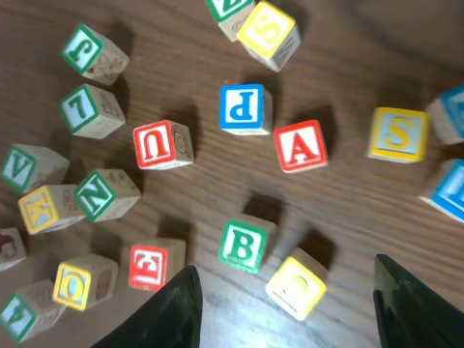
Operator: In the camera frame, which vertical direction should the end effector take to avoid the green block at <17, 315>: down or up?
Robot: up
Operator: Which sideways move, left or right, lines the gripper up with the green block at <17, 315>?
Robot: left
